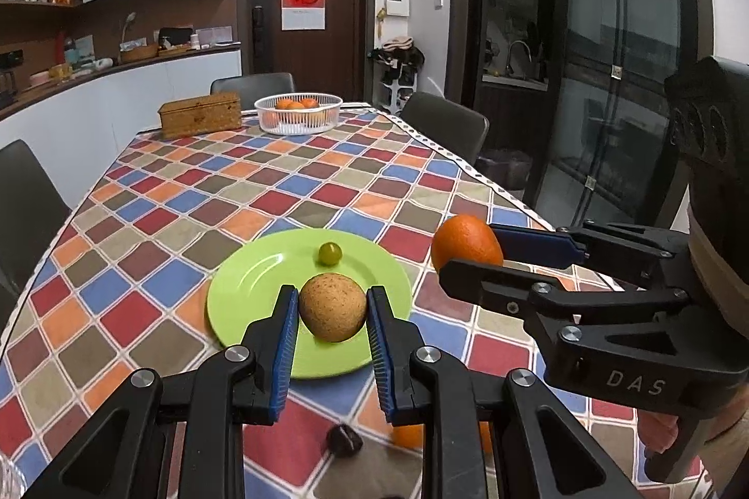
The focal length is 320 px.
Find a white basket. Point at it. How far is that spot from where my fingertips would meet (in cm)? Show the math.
Where the fingertips would meet: at (331, 296), depth ≈ 13.1 cm
White basket: at (299, 112), depth ≈ 84.5 cm
Forward = object depth − fingertip depth = 84.5 − 13.1 = 71.4 cm
Right of the fingertips ≈ -9.1 cm
Down from the fingertips ≈ -31.4 cm
Distance = √(forward² + right² + down²) = √(71.4² + (-9.1)² + (-31.4)²) = 78.5 cm
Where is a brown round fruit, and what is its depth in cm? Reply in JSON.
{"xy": [332, 306], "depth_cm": 11.1}
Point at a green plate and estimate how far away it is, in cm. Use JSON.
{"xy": [252, 277], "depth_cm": 36.4}
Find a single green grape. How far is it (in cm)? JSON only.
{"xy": [330, 253], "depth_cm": 38.1}
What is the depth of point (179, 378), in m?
0.073
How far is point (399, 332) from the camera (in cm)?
9.3
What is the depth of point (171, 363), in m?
0.262
